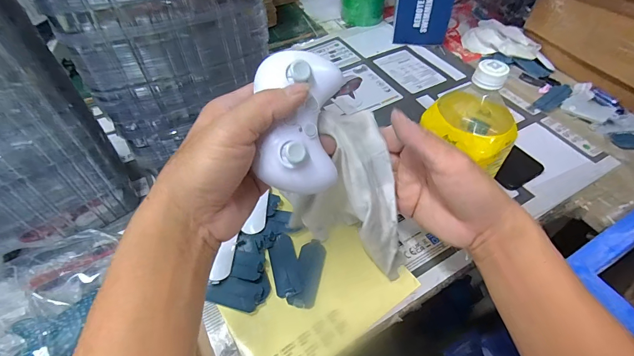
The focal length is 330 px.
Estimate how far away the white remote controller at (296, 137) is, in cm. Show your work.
Endpoints: (302, 50), (292, 192)
Physical span ≈ 11.1 cm
Span in the image = sqrt((302 - 292)^2 + (192 - 50)^2) = 142 px
Distance from the camera = focal length * physical span / span in the image = 330 * 11.1 / 142 = 25.8 cm
